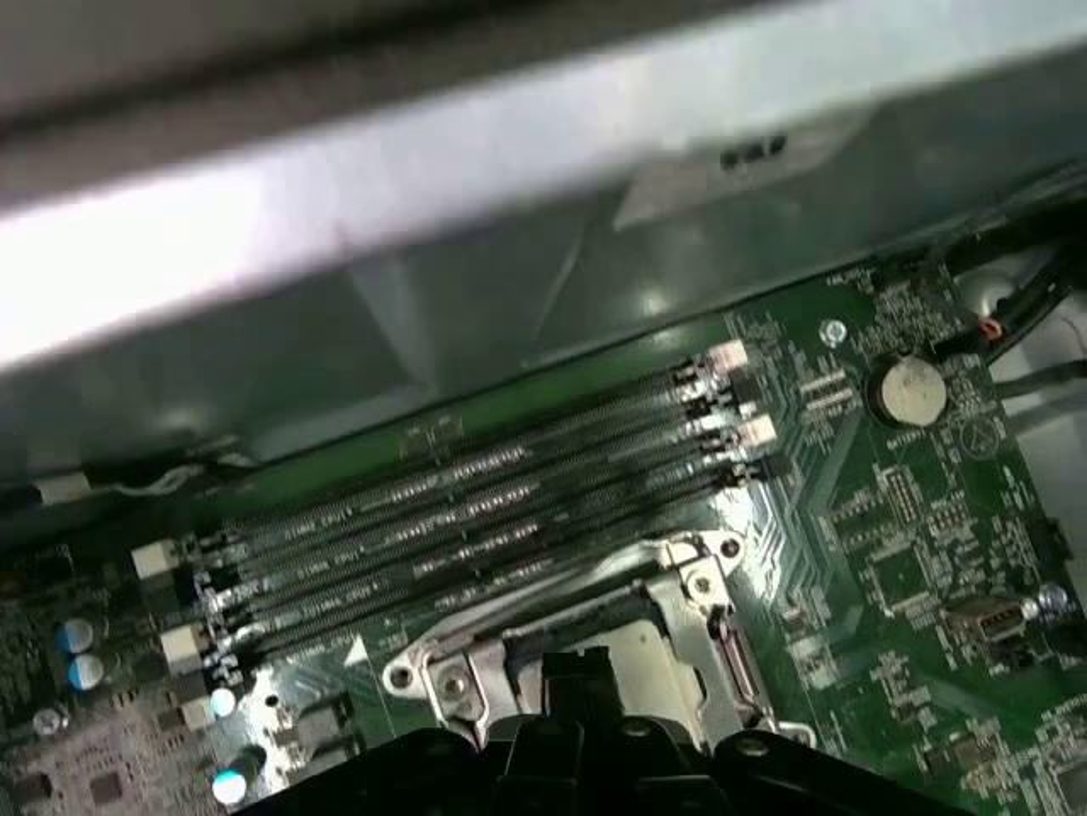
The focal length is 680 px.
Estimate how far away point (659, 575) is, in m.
0.178
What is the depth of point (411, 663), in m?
0.172
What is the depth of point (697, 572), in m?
0.179
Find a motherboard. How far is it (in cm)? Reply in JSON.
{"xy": [771, 500], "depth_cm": 18.9}
